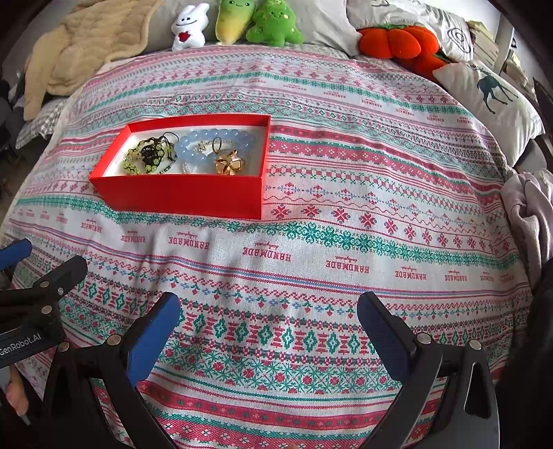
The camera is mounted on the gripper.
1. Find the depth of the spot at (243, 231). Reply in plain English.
In camera coordinates, the spot at (243, 231) has a depth of 7.4 in.
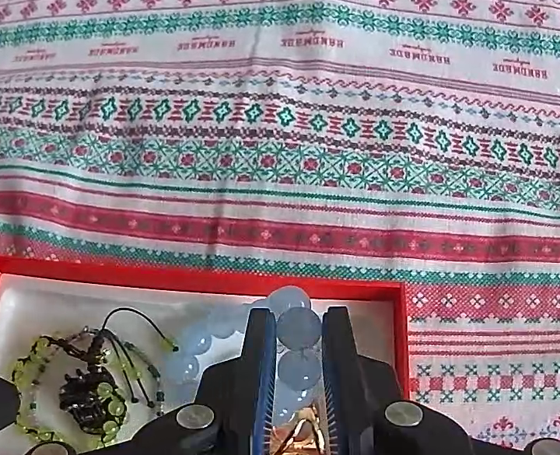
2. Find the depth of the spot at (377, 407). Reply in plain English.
In camera coordinates, the spot at (377, 407) has a depth of 3.2 in.
